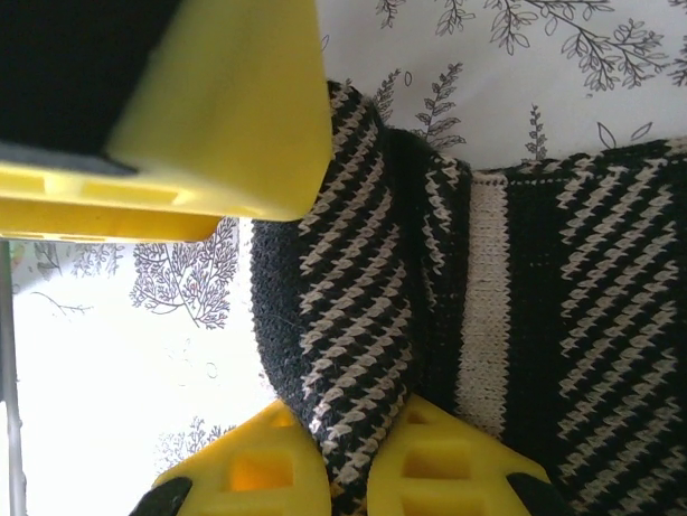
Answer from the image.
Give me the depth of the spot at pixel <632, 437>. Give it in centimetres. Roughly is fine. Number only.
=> 8
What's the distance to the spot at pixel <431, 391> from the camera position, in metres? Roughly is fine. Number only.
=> 0.09
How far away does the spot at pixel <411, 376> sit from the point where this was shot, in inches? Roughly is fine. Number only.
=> 3
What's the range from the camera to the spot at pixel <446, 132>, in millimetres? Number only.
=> 122
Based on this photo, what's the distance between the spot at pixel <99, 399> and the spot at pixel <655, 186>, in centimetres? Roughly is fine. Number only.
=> 19
